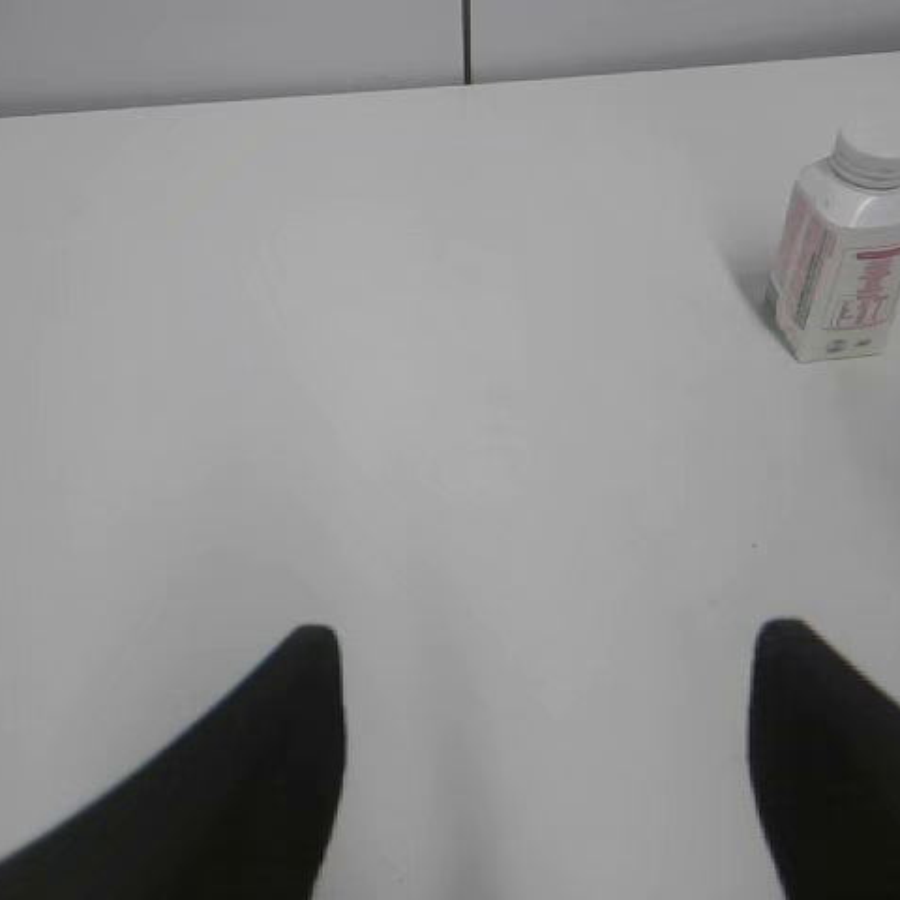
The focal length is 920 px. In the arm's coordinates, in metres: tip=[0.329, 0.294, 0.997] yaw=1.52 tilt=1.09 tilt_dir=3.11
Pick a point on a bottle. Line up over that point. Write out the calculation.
Bottle: at (842, 276)
Going straight down, the gripper lands: below the image
Gap right in the image: about 0.138 m
Gap up in the image: about 0.287 m
Image right, in the arm's axes = (cos(yaw), sin(yaw)) = (cos(1.52), sin(1.52)) = (0.051, 0.999)
Image up, in the arm's axes = (-sin(yaw), cos(yaw)) = (-0.999, 0.051)
Move = gap right * image right + gap up * image up = 0.138 * (0.051, 0.999) + 0.287 * (-0.999, 0.051) = (-0.280, 0.152) m
New position = tip + move = (0.329, 0.294) + (-0.280, 0.152) = (0.049, 0.446) m
Distance to move = sqrt((-0.280)^2 + 0.152^2) = 0.319 m
Already lined up (within 0.02 m)? 0.319 >= 0.02, so no
